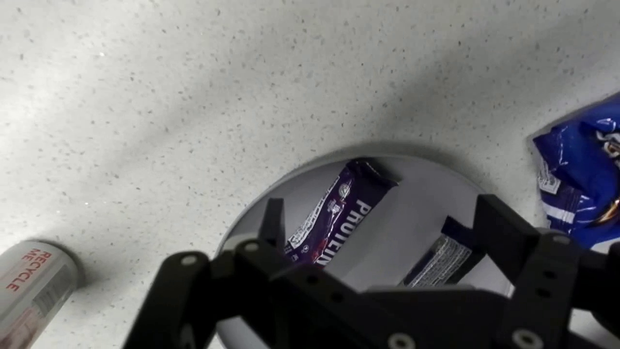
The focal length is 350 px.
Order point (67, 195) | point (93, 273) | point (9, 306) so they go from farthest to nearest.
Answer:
point (93, 273) → point (67, 195) → point (9, 306)

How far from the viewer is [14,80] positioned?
0.229m

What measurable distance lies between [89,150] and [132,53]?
78 mm

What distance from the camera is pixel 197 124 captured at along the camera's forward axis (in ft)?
0.825

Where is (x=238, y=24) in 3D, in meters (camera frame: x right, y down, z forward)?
(-0.048, -0.094, 0.228)

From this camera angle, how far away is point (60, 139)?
0.246 metres

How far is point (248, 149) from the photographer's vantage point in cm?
26.3

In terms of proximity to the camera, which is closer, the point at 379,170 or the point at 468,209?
the point at 379,170

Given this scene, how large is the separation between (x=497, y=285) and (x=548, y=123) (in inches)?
5.98

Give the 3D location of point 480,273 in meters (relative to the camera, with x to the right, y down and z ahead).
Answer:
(0.153, 0.094, 0.323)

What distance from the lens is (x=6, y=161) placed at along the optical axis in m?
0.249

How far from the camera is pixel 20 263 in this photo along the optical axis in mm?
247

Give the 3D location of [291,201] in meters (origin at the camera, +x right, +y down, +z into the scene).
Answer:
(-0.017, 0.024, 0.277)

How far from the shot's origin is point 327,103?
255mm

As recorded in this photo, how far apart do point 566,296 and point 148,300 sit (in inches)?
3.95

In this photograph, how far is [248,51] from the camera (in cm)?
23.5

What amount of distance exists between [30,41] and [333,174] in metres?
0.214

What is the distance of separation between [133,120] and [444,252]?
261 mm

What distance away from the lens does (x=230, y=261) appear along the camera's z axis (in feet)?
0.380

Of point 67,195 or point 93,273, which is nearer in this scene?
point 67,195

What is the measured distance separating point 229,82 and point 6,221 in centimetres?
20.1

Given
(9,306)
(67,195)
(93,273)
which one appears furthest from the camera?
(93,273)
